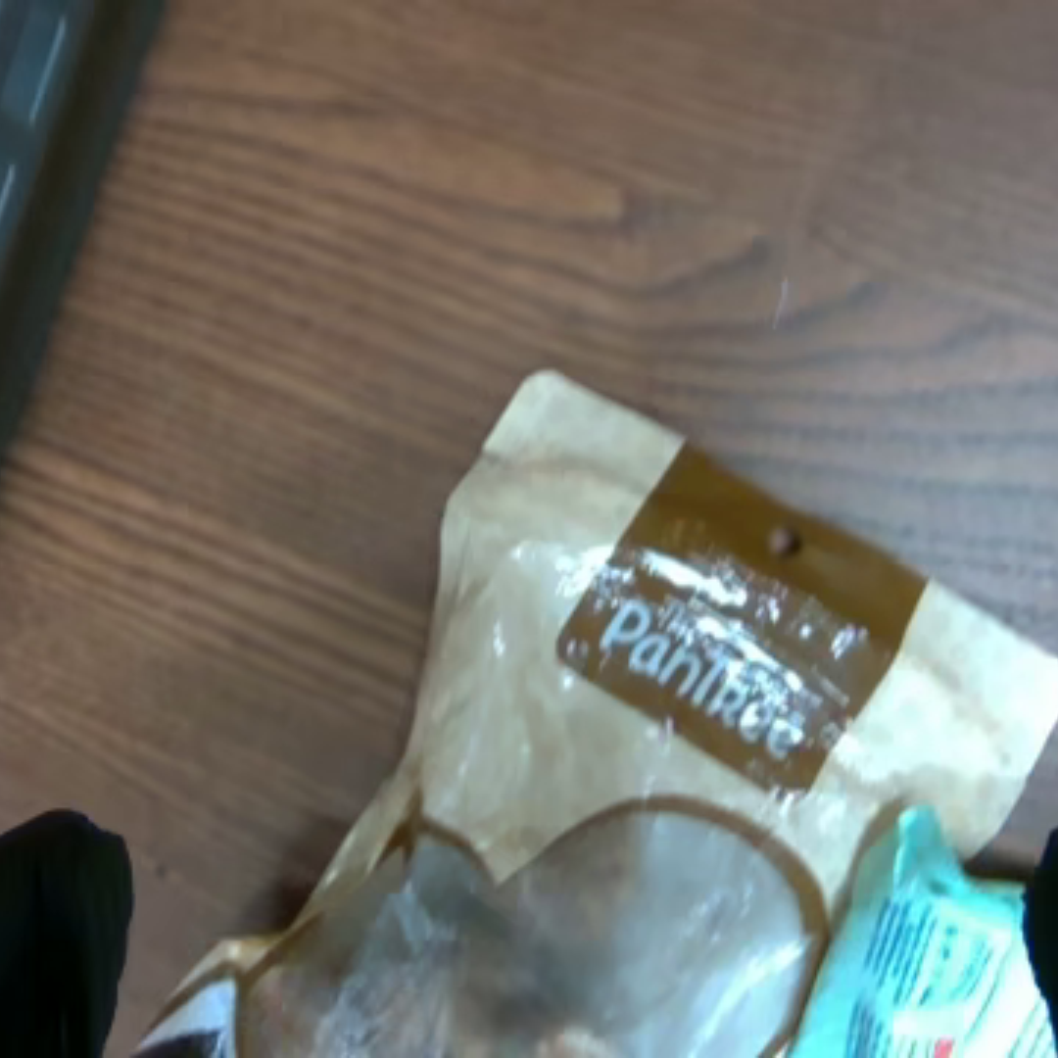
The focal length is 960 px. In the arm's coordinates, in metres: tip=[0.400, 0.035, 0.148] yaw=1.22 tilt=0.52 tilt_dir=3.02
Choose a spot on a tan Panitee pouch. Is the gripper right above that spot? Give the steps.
Tan Panitee pouch: pixel (712, 689)
Spot straight below the gripper: (635, 702)
Error right in the picture ≈ 0.017 m
Error up in the picture ≈ 0.003 m
Picture right, in the arm's axes = (cos(yaw), sin(yaw)) = (cos(1.22), sin(1.22)) = (0.344, 0.939)
Picture up, in the arm's axes = (-sin(yaw), cos(yaw)) = (-0.939, 0.344)
Move = error right × picture right + error up × picture up = 0.017 × (0.344, 0.939) + 0.003 × (-0.939, 0.344) = (0.003, 0.017) m
New position = tip + move = (0.400, 0.035) + (0.003, 0.017) = (0.403, 0.052) m
Distance to move = √(0.003² + 0.017²) = 0.017 m
Lined up (within 0.02 m)? 0.017 < 0.02, so yes
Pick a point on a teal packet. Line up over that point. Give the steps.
Teal packet: pixel (927, 994)
Spot straight below the gripper: (635, 702)
Error right in the picture ≈ 0.064 m
Error up in the picture ≈ -0.061 m
Picture right, in the arm's axes = (cos(yaw), sin(yaw)) = (cos(1.22), sin(1.22)) = (0.344, 0.939)
Picture up, in the arm's axes = (-sin(yaw), cos(yaw)) = (-0.939, 0.344)
Move = error right × picture right + error up × picture up = 0.064 × (0.344, 0.939) + (-0.061) × (-0.939, 0.344) = (0.079, 0.039) m
New position = tip + move = (0.400, 0.035) + (0.079, 0.039) = (0.479, 0.074) m
Distance to move = √(0.079² + 0.039²) = 0.088 m
Lined up already (within 0.02 m)? 0.088 ≥ 0.02, so no
